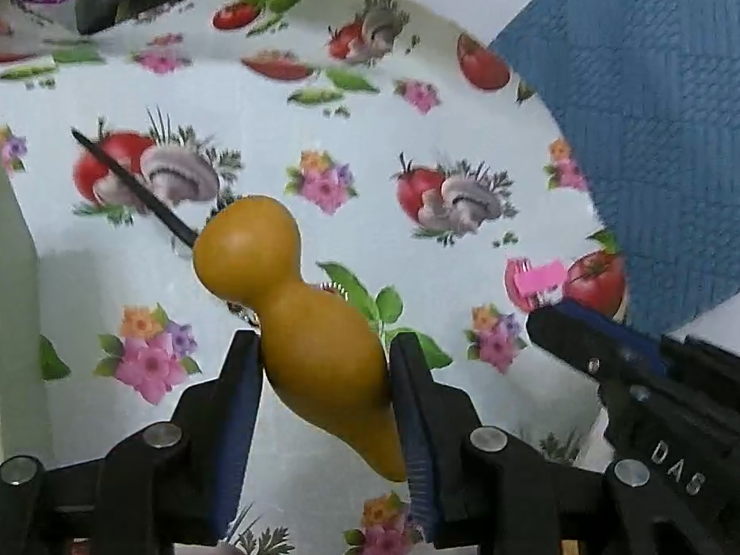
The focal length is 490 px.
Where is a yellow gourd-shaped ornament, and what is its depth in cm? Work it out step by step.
Pixel: (307, 325)
Edges: (268, 378), (360, 311)
Span in pixels = sqrt((360 - 268)^2 + (378 - 311)^2) = 114 px
True span: about 2.8 cm
Distance = focal length * true span / span in pixels = 490 * 2.8 / 114 = 12.0 cm
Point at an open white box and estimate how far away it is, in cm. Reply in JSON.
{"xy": [14, 269], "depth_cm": 18.2}
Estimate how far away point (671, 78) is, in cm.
32.5
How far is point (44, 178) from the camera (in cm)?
27.9
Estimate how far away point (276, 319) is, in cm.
11.3
